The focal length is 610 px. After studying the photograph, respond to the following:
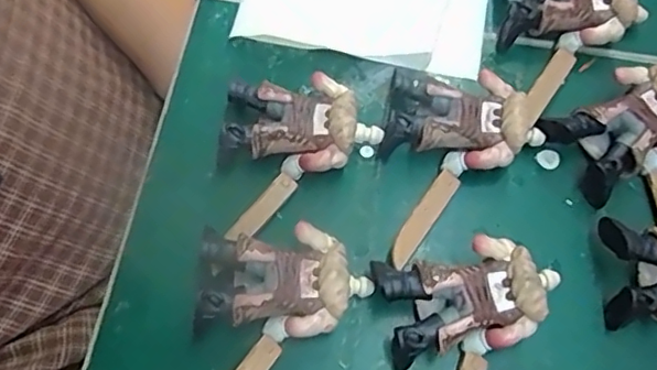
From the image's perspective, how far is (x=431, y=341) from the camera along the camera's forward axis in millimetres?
198

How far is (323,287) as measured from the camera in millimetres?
201

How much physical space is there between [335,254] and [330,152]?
1.58 inches

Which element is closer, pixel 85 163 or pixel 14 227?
pixel 14 227

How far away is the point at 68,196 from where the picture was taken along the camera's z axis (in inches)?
13.29

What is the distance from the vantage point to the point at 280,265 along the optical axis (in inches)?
8.04

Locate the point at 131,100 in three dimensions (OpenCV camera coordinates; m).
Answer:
(-0.125, -0.053, 0.388)

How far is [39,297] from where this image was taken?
0.340 m

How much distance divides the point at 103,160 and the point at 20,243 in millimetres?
66

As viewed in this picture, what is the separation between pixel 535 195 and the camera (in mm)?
236

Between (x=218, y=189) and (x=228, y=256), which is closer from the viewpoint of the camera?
(x=228, y=256)

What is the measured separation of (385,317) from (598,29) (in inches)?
5.66

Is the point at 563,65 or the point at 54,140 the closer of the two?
the point at 563,65

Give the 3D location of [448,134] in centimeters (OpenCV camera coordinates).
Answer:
(4.4, -1.8, 22.4)

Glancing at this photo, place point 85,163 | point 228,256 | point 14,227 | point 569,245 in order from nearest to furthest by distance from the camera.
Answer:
point 228,256 < point 569,245 < point 14,227 < point 85,163

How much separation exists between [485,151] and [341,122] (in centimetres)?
5.4

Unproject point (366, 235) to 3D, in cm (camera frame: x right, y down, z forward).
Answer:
(1.4, 1.9, 23.0)

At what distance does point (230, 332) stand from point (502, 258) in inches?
3.78

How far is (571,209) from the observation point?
0.234 metres

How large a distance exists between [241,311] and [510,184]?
0.114 metres

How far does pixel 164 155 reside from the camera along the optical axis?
0.238 meters

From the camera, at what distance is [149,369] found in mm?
211

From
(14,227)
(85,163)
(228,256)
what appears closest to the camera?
(228,256)
